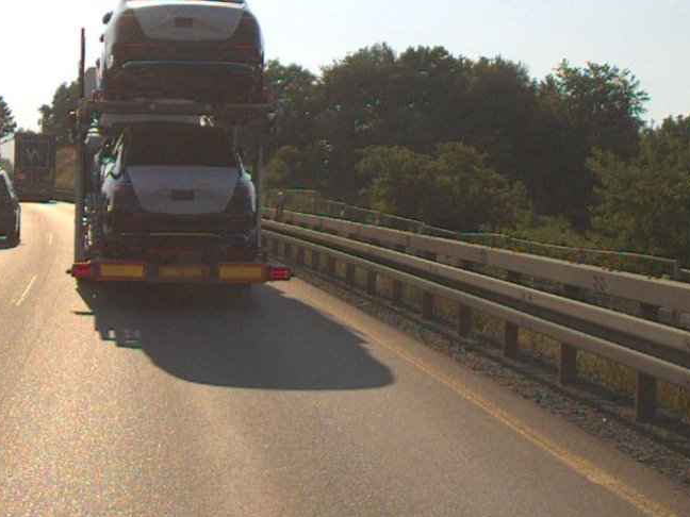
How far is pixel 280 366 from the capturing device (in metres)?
13.9

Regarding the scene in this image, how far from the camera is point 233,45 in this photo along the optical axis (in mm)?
19156

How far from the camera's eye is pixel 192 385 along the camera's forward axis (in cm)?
1258

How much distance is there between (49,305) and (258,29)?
5799 mm

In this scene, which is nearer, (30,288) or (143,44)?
(143,44)

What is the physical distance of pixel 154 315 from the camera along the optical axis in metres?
19.0

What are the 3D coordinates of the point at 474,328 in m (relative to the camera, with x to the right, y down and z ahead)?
(1.32, 0.68, 17.98)

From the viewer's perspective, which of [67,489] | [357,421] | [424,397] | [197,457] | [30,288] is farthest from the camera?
[30,288]

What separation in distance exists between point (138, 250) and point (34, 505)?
1310cm

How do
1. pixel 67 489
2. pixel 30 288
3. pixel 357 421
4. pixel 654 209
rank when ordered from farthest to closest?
pixel 654 209
pixel 30 288
pixel 357 421
pixel 67 489

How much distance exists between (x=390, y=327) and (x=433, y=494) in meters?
9.41

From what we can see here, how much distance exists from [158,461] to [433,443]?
1.77 meters

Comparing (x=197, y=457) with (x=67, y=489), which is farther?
(x=197, y=457)

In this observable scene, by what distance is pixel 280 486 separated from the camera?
28.1ft

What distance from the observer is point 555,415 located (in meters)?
11.4

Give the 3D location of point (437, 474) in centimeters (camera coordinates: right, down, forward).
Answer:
(47, 106, 901)

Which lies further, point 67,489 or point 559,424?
point 559,424

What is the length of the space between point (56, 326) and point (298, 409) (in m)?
5.95

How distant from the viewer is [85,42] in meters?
25.9

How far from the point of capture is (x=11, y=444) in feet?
31.3

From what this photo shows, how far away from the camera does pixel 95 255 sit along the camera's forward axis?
66.3 feet

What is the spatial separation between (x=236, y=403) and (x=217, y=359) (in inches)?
110

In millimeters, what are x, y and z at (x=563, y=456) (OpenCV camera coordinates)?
(1205, 1045, 9748)
